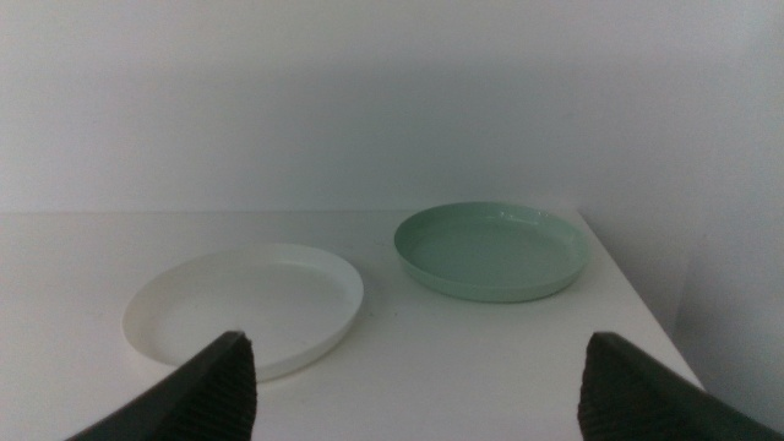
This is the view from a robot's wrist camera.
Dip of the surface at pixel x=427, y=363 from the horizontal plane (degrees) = 0
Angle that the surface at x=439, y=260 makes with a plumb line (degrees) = 90
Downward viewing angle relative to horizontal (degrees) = 24
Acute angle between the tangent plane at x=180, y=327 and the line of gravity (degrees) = 89
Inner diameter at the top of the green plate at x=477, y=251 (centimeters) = 18
